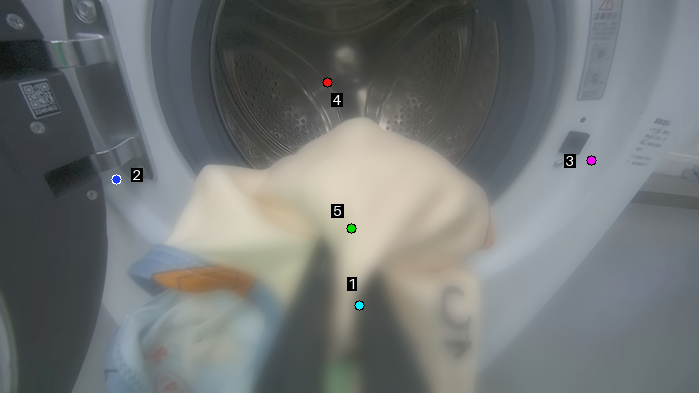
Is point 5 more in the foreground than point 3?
Yep.
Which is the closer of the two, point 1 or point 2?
Point 1, it seems.
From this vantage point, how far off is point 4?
That's 51.9 centimeters.
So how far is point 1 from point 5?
They're about 2.1 centimeters apart.
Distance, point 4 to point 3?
Just about 42.5 centimeters.
